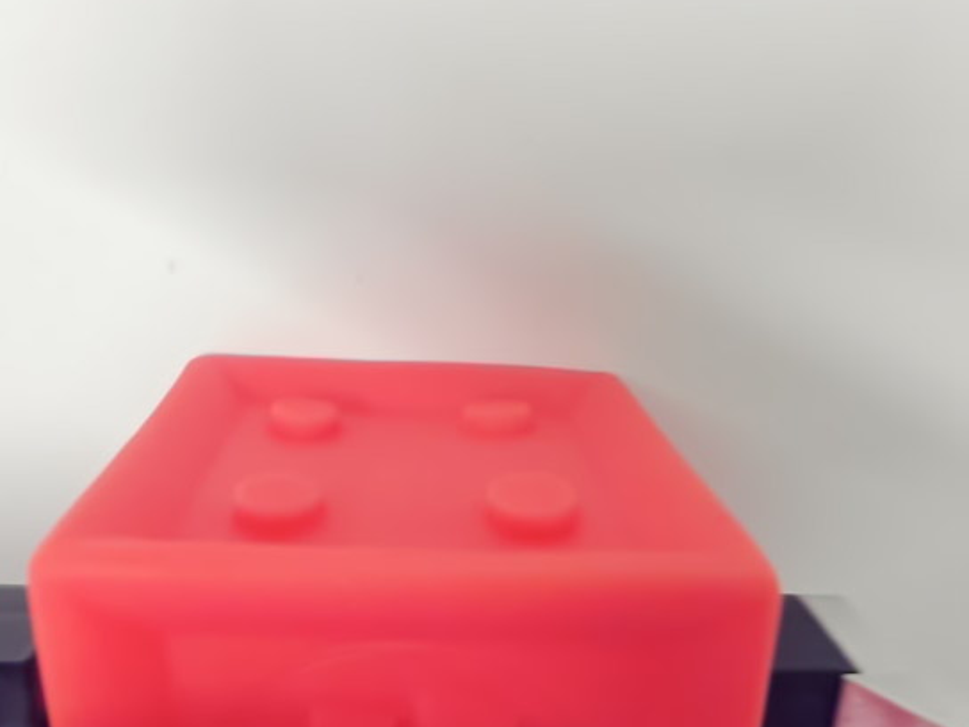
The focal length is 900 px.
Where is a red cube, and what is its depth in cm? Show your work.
Pixel: (346, 579)
Endpoints: (32, 579), (773, 579)
Apparent size = 773 - 32 = 741 px
Physical size ≈ 5.6 cm
Distance from the camera = focal length × physical size / apparent size = 900 × 5.6 / 741 = 6.8 cm
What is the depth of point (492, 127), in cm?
10.1
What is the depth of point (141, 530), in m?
0.073
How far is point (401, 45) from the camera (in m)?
0.099
